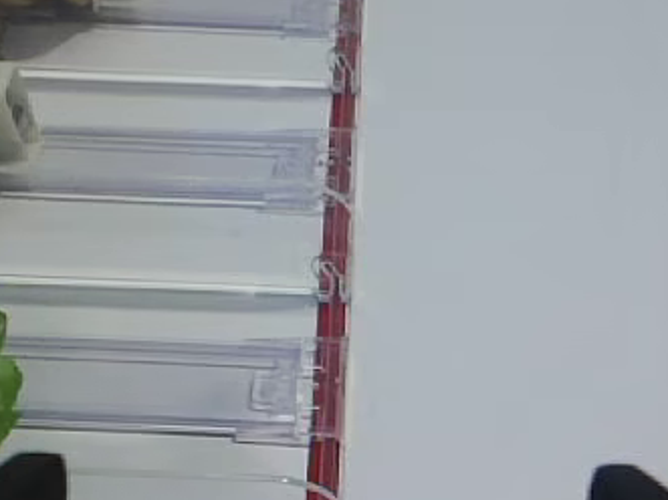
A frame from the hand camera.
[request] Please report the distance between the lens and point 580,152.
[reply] 415 millimeters
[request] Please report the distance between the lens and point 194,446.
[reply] 323 millimeters
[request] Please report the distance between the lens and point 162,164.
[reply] 408 millimeters
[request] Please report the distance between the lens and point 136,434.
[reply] 326 millimeters
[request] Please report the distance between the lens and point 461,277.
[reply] 371 millimeters
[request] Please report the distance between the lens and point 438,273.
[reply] 372 millimeters
